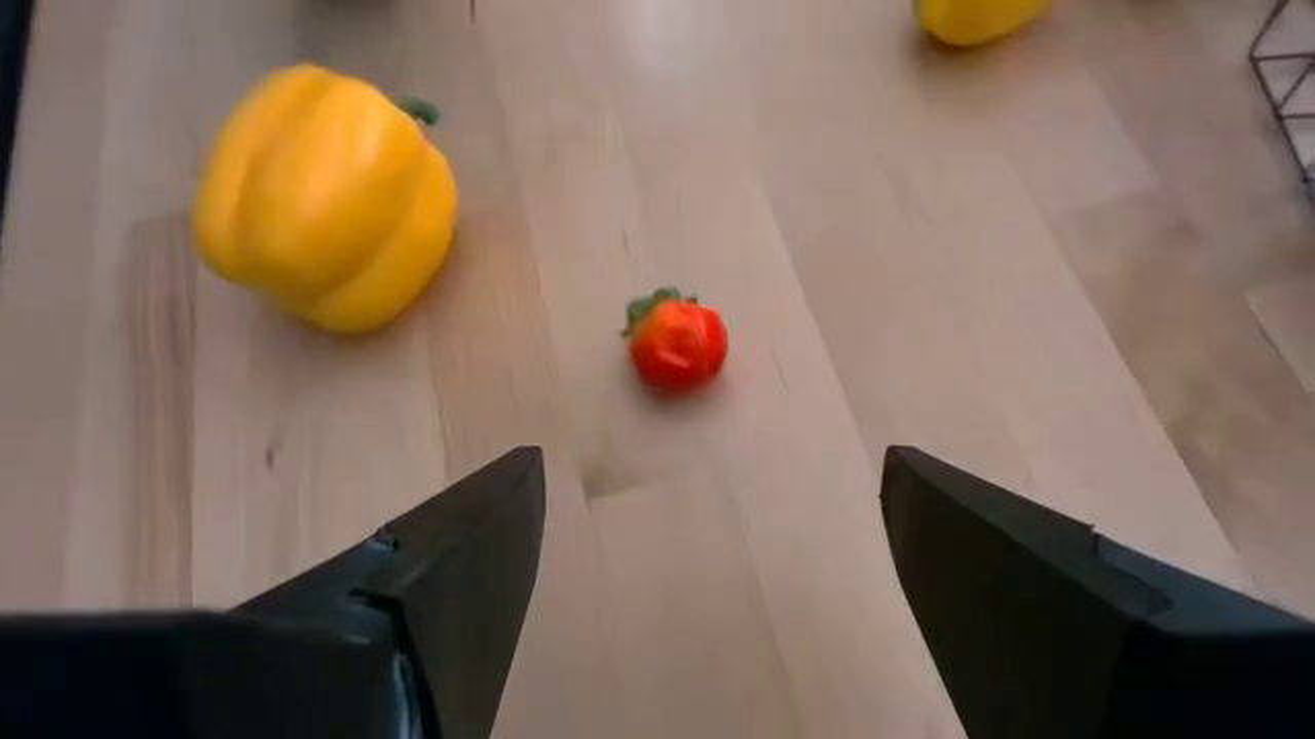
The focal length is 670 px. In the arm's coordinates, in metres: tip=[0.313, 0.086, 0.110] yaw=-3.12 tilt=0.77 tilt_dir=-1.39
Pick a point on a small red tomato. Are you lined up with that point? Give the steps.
Small red tomato: at (672, 329)
Spot straight below the gripper: (745, 564)
Gap right in the image ≈ -0.019 m
Gap up in the image ≈ 0.068 m
Image right, in the arm's axes = (cos(yaw), sin(yaw)) = (cos(-3.12), sin(-3.12)) = (-1.000, -0.022)
Image up, in the arm's axes = (-sin(yaw), cos(yaw)) = (0.022, -1.000)
Move = gap right × image right + gap up × image up = -0.019 × (-1.000, -0.022) + 0.068 × (0.022, -1.000) = (0.020, -0.068) m
Target = tip + move = (0.313, 0.086) + (0.020, -0.068) = (0.333, 0.018) m
Length of the move = √(0.020² + (-0.068)²) = 0.071 m
Lined up (within 0.02 m)? 0.071 ≥ 0.02, so no
